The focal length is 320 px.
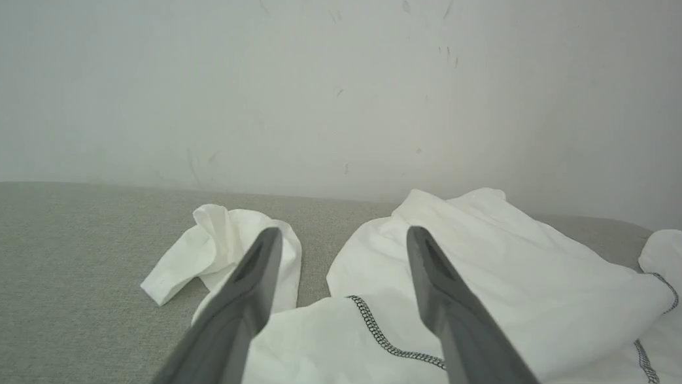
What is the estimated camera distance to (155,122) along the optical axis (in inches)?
20.30

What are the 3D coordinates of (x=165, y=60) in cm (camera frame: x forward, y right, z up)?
(47.3, -25.5, 19.1)

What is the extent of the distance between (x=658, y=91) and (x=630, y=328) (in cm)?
57.9

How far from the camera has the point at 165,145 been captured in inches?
21.05

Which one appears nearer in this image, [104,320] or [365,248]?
[104,320]

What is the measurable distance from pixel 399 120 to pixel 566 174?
1.238 ft

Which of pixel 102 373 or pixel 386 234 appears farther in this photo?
pixel 386 234

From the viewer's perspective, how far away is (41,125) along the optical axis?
0.50 m

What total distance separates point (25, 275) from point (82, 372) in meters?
0.12

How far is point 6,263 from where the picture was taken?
0.26 m

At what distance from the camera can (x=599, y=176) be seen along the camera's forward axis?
0.64 metres

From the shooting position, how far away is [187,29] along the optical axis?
1.494 ft

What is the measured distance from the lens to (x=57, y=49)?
1.486ft

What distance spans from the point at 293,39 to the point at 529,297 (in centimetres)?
44.0

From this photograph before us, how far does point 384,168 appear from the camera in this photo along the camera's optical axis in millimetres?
586

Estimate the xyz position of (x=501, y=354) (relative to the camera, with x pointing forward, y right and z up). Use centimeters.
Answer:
(6.0, 3.1, -3.1)

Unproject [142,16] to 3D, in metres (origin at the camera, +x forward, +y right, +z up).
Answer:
(0.443, -0.272, 0.241)

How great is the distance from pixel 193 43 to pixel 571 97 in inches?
24.67

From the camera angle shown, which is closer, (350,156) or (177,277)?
(177,277)

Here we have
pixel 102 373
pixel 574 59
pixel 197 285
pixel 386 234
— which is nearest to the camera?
pixel 102 373

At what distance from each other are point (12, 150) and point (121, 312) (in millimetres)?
490

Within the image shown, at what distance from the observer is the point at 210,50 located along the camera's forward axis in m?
0.47

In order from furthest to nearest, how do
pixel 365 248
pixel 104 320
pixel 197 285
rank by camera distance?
pixel 365 248 > pixel 197 285 > pixel 104 320
